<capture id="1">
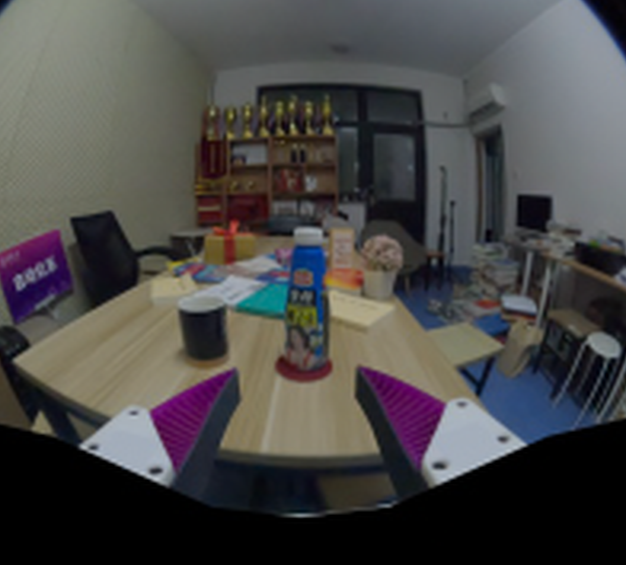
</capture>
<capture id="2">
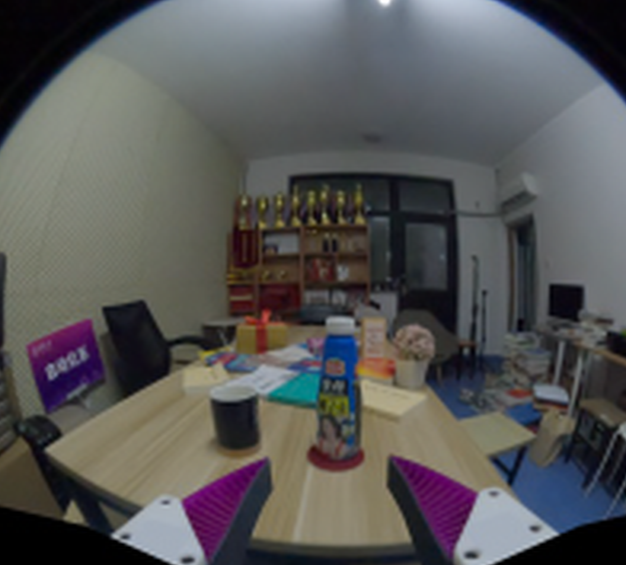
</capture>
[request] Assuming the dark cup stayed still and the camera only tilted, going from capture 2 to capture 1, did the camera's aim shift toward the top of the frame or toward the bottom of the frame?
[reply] Toward the bottom of the frame
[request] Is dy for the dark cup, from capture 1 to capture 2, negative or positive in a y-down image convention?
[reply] Positive
